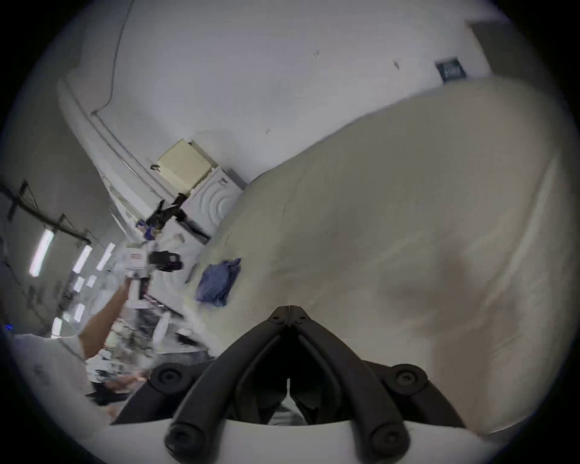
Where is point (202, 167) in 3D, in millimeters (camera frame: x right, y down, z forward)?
(-848, -628, 1451)

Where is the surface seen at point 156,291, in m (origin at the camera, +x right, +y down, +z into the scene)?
(-0.932, 0.417, 0.919)

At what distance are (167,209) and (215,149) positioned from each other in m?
0.738

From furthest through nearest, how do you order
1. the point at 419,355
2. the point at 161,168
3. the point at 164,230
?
the point at 161,168, the point at 164,230, the point at 419,355

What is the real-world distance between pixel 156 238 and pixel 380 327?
1.330 metres

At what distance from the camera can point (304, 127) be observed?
3.353 feet

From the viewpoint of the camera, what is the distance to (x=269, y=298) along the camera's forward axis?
374 mm

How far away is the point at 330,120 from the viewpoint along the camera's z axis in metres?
0.925

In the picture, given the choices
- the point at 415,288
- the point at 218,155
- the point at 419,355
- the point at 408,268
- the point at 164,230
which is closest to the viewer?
the point at 419,355

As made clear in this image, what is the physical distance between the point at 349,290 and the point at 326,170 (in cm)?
47.8

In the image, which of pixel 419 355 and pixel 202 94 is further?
pixel 202 94

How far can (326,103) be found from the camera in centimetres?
83.9

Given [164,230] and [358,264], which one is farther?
[164,230]

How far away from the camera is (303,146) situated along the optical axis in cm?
115.4

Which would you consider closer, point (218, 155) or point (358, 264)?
point (358, 264)

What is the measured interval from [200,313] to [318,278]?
520mm

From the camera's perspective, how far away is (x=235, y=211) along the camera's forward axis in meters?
1.165

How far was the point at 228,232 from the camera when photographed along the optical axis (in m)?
0.945

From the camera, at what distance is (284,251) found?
1.487 ft

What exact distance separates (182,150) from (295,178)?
1288 millimetres

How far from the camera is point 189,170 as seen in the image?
135.9cm

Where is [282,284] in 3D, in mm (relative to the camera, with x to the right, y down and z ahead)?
(-17, 117, 377)

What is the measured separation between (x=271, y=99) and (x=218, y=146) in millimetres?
741
